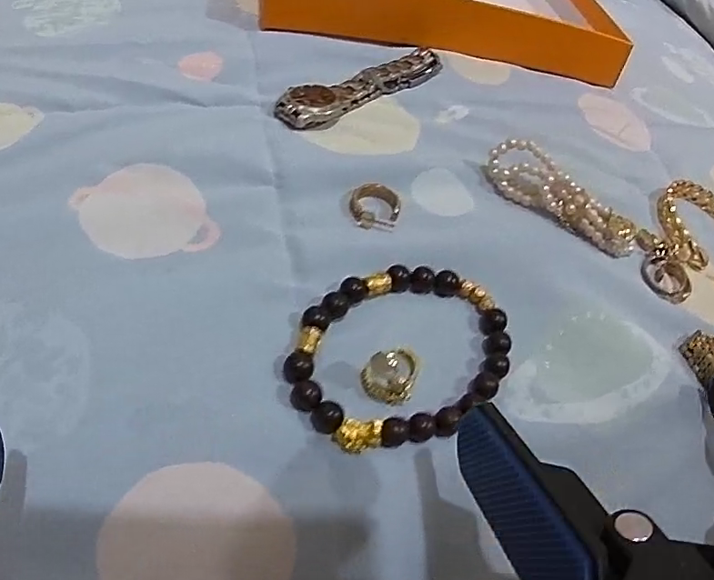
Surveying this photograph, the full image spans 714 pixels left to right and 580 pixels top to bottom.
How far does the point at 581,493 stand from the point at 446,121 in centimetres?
17.9

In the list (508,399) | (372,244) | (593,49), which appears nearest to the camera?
(508,399)

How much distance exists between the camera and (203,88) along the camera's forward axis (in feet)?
0.698

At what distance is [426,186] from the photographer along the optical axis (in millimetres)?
205

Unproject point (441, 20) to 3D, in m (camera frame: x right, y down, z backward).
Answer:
(0.047, -0.129, -0.252)

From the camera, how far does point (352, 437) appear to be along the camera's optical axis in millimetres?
139

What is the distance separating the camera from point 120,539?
11.5cm

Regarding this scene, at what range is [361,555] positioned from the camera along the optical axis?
12.7cm

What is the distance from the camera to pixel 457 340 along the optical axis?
0.554ft

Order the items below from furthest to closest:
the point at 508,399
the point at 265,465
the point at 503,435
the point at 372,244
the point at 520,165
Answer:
1. the point at 520,165
2. the point at 372,244
3. the point at 508,399
4. the point at 265,465
5. the point at 503,435

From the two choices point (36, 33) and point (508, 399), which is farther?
point (36, 33)

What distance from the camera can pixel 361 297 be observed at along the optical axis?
168 millimetres

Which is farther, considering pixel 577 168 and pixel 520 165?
pixel 577 168

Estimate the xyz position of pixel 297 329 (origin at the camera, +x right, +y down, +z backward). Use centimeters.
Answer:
(-1.7, 1.1, -15.9)

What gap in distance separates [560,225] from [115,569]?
0.188 metres

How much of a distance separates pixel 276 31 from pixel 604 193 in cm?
17.0

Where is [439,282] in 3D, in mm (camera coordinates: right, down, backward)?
(26, -2, -176)

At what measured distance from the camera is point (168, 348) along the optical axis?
0.480 feet

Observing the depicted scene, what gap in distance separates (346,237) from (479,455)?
0.092 meters

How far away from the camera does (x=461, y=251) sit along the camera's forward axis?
18.9 centimetres

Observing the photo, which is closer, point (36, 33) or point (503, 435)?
point (503, 435)

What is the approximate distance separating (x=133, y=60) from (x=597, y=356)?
219 mm

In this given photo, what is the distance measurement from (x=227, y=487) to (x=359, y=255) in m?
0.084
